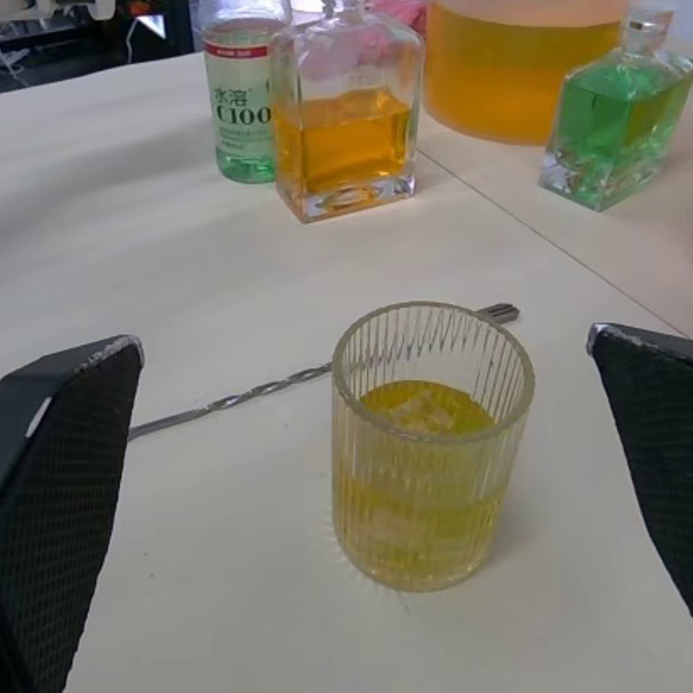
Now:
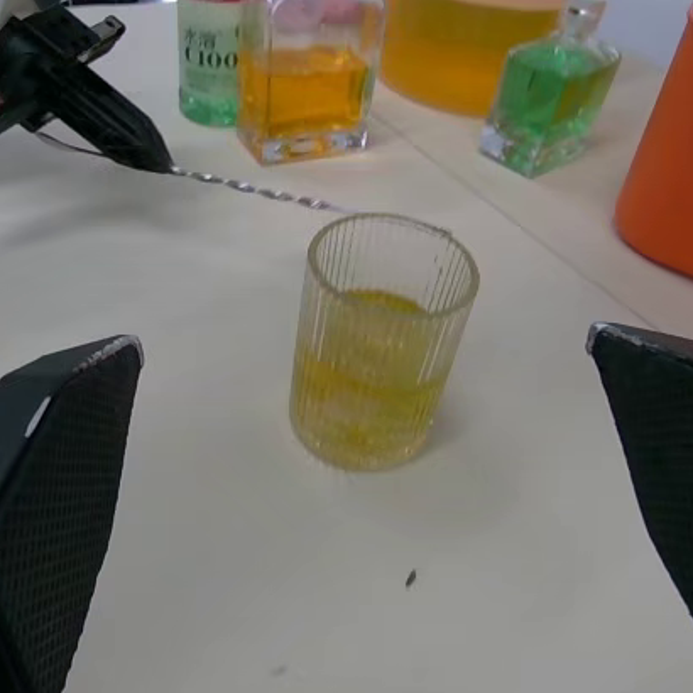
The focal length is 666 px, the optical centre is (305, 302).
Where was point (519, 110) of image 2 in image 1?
[583, 135]
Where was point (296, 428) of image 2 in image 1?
[340, 539]
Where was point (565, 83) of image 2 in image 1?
[632, 104]
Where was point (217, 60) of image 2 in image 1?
[249, 116]
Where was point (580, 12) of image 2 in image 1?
[644, 26]
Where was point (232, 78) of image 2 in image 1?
[266, 133]
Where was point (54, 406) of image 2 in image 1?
on the gripper
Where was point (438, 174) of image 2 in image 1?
[495, 216]
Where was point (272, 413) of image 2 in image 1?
[314, 520]
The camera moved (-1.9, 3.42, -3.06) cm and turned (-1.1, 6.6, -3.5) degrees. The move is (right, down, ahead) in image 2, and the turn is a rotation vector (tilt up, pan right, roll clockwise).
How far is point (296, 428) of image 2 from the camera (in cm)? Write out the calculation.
Match in image 1: (340, 539)
Lens distortion: small
Without the rotation = (340, 539) rotated by (1.1, -6.6, 3.5) degrees = (249, 524)
Disparity in y = 524 - 428 = 96 px
Pixels from centre = 524 - 302 = 222 px
Depth = (focal length · move down - pixels from centre · move ahead) / disparity = (666 · 3.42 - 222 · (-3.06)) / 96 = (2277.72 - (-679.32)) / 96 = 2957.04 / 96 = 30.8 cm
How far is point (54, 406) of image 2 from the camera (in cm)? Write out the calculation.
Match in image 1: it moves with the camera, so can't triangulate
Depth by eye ≈ 7.0 cm
